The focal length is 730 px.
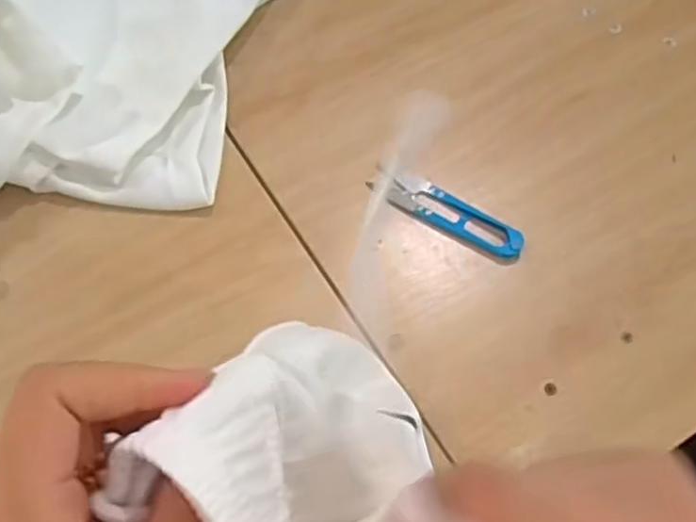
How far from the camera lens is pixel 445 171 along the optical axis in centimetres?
55.6

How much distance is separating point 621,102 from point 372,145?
202 mm

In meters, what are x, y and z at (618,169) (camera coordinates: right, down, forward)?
(0.205, -0.070, 0.556)

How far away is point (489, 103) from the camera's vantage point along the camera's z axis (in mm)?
582

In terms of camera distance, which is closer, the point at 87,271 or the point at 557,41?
the point at 87,271

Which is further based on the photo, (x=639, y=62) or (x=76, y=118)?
(x=639, y=62)

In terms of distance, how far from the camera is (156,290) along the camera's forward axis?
1.670 feet

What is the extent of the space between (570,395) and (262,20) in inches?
14.74

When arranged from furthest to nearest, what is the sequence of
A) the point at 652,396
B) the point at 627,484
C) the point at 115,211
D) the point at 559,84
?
the point at 559,84, the point at 115,211, the point at 652,396, the point at 627,484

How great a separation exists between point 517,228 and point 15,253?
1.166 feet

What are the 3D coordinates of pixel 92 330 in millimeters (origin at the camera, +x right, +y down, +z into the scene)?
(-172, 47, 496)

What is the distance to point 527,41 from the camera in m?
0.60

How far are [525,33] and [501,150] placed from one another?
11.6 cm

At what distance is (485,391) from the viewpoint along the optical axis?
47.9cm

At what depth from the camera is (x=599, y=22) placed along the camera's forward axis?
0.61 metres

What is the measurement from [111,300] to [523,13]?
0.40 m

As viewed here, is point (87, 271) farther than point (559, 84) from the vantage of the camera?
No

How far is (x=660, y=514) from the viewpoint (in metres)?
0.17

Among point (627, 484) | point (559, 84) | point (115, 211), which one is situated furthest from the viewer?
point (559, 84)

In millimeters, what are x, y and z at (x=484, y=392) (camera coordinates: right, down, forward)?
(89, 86, 479)

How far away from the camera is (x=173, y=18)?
574 millimetres

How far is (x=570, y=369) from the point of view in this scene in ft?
1.59

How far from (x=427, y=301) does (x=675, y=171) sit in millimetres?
225
